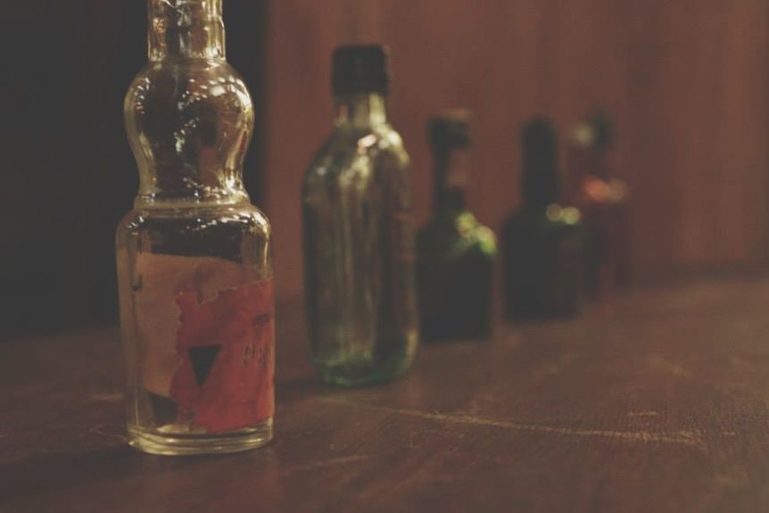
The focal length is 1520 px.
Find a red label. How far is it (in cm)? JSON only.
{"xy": [227, 358], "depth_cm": 41.6}
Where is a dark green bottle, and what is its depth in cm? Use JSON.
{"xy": [454, 244], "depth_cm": 61.1}
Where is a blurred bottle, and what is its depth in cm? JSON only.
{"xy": [359, 232], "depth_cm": 51.0}
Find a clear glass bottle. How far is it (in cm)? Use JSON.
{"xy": [194, 239], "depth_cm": 42.0}
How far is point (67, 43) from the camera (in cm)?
77.5
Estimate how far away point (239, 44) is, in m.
0.768
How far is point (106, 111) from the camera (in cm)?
77.0
